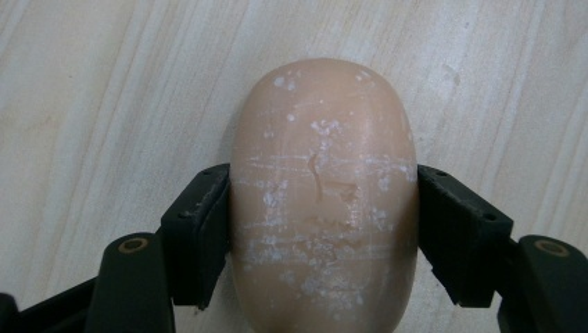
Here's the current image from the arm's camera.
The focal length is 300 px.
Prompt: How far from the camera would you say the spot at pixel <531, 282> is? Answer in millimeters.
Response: 56 millimeters

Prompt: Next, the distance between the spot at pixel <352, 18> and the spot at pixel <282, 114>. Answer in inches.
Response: 2.3 inches

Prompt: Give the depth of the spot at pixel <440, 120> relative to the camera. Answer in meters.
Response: 0.112 meters

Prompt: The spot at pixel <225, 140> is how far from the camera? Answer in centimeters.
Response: 11.1 centimeters

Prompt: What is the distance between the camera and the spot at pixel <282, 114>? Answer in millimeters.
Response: 79 millimeters

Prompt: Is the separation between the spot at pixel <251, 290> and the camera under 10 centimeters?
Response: yep

